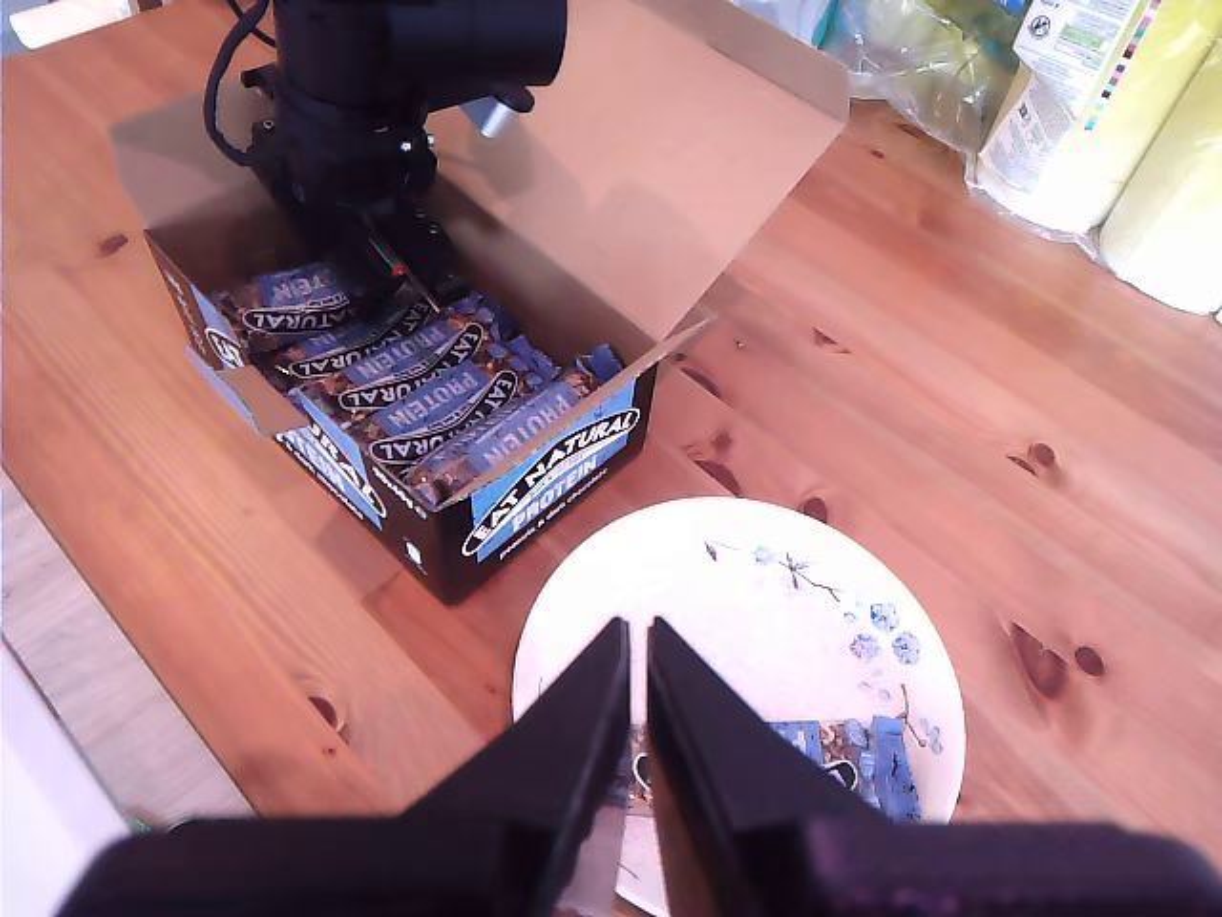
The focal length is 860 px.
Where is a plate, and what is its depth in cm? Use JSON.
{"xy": [787, 606], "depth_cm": 42.6}
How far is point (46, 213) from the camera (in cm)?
56.6
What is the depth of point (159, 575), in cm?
42.0
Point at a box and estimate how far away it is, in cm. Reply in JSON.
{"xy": [600, 214], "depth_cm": 44.2}
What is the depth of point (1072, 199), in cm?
60.9
